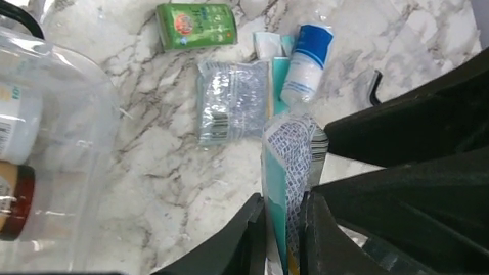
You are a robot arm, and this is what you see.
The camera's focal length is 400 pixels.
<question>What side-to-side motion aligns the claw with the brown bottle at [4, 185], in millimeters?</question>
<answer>156mm left</answer>
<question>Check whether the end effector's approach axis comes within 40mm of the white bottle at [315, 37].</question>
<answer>No</answer>
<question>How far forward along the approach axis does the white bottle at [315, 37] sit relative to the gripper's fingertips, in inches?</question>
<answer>9.7in</answer>
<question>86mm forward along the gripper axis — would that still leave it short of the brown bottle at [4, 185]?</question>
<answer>No</answer>
